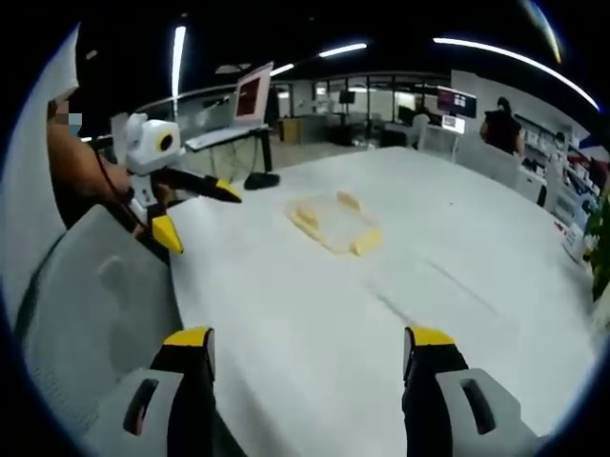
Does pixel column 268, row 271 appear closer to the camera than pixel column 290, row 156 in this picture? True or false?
True
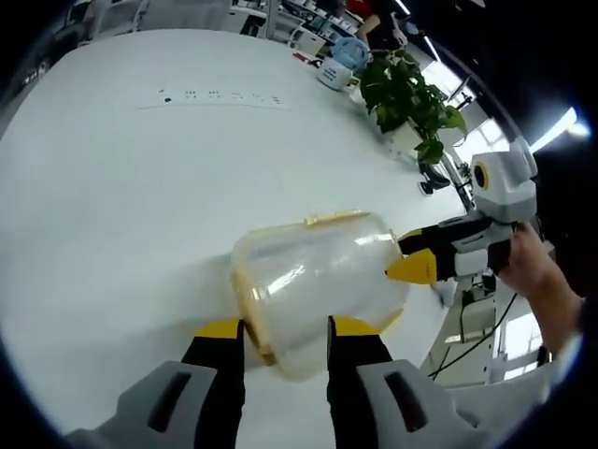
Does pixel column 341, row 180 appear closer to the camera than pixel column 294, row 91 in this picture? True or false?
True
